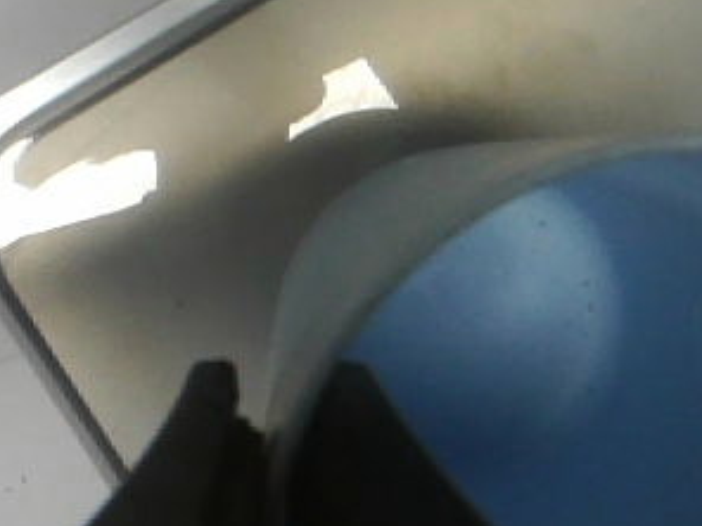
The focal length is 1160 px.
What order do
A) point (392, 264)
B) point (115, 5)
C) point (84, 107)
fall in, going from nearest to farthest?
point (392, 264) < point (84, 107) < point (115, 5)

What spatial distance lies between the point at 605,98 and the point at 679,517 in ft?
0.22

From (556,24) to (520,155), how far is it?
0.93 inches

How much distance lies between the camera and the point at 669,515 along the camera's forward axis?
179mm

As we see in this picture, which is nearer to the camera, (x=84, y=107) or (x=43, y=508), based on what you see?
(x=84, y=107)

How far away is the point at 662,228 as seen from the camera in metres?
0.19

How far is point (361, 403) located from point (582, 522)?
0.282 ft

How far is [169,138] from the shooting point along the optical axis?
0.605 feet

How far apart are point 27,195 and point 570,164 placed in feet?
0.29

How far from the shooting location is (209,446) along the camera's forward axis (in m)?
0.10

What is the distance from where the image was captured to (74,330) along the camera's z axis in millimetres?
188

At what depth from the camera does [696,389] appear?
0.605 feet

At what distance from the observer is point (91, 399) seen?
0.626ft

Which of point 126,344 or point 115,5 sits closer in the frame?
point 126,344

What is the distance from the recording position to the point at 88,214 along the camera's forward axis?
185 millimetres

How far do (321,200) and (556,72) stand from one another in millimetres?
44

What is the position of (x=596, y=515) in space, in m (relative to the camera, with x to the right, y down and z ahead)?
(0.038, 0.039, 0.187)

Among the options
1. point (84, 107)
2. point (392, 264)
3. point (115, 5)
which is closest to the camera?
point (392, 264)

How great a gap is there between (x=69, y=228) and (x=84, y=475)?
2.56 inches

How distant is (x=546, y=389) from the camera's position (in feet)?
0.67

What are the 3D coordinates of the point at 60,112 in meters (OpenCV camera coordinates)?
(-0.046, -0.024, 0.183)

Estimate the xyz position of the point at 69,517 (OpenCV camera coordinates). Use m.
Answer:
(-0.055, 0.050, 0.231)

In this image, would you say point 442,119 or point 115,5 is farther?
point 115,5
